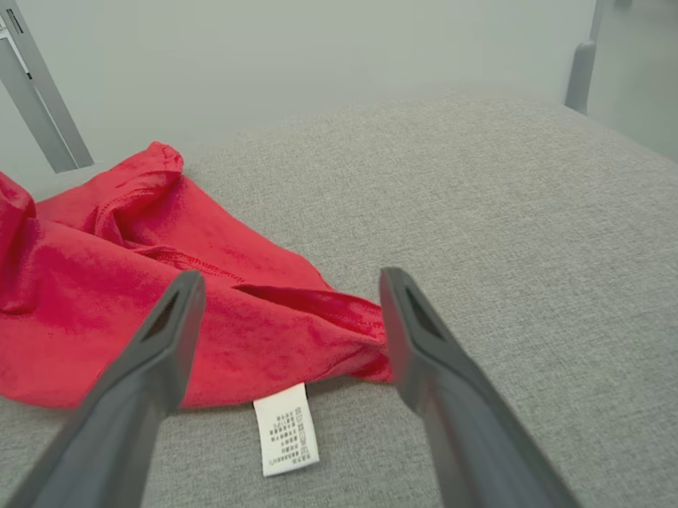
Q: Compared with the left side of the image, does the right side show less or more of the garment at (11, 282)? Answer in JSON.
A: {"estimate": "less"}
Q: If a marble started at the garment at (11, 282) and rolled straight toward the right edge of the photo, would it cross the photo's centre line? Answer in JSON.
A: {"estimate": "yes"}
